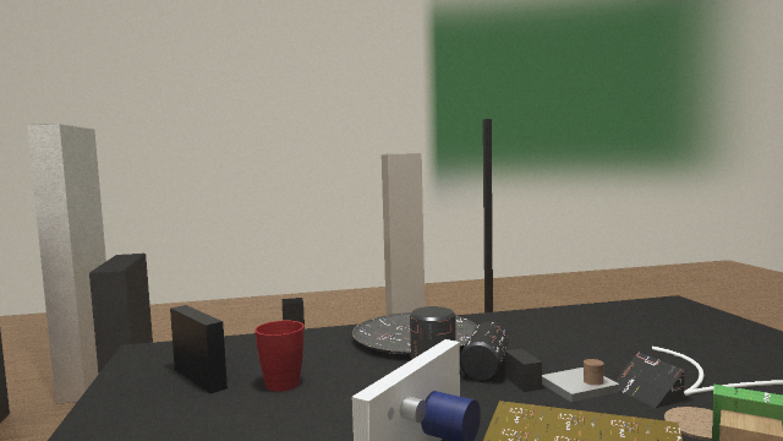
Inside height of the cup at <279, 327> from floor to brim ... 0.087 metres
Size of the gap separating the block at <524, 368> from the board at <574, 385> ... 0.010 metres
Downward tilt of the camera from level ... 7 degrees
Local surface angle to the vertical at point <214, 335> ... 0 degrees
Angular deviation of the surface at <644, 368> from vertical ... 50 degrees
